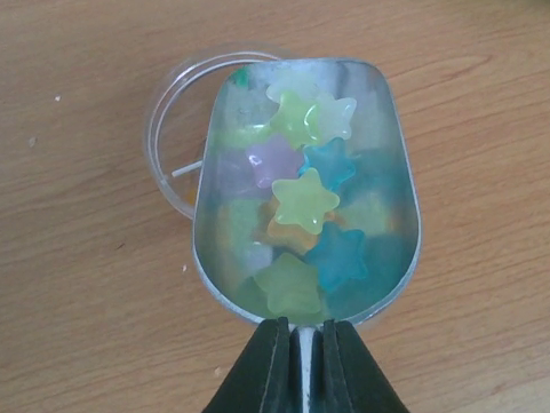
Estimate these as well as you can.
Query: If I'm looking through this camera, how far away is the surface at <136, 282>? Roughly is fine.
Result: 24 cm.
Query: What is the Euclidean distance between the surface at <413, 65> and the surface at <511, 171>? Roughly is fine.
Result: 8 cm.
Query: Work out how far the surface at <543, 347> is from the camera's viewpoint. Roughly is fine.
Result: 21 cm.
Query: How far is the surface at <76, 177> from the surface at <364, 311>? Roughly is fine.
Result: 21 cm.
